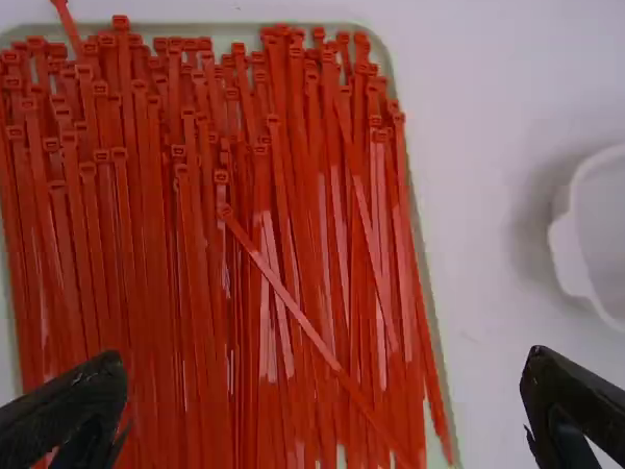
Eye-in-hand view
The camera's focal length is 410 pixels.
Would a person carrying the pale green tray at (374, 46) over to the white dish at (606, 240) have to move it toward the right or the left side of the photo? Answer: Right.
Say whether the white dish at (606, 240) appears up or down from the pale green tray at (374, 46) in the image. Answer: Down.
